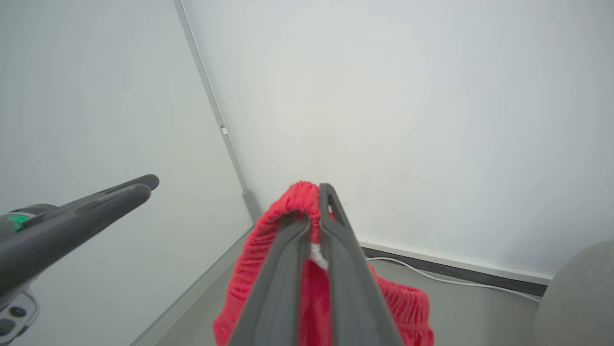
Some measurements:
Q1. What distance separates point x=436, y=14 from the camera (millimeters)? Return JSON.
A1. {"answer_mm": 379}

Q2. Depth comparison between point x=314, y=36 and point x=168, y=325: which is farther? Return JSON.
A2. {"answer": "point x=168, y=325"}

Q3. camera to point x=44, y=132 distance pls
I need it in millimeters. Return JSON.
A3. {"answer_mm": 410}

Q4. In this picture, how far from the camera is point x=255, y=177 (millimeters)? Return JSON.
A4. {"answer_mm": 824}

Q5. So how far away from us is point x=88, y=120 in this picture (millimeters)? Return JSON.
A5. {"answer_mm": 460}

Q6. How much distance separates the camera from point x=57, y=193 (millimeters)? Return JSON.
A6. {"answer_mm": 432}

